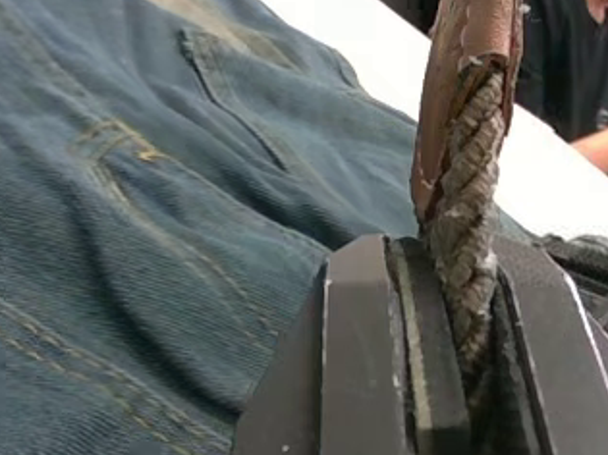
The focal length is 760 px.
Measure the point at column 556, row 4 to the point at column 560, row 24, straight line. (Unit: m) 0.023 metres
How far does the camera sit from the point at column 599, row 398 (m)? 0.059 metres
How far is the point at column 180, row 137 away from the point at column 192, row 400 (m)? 0.100 metres
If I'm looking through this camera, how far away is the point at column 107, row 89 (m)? 0.227 metres
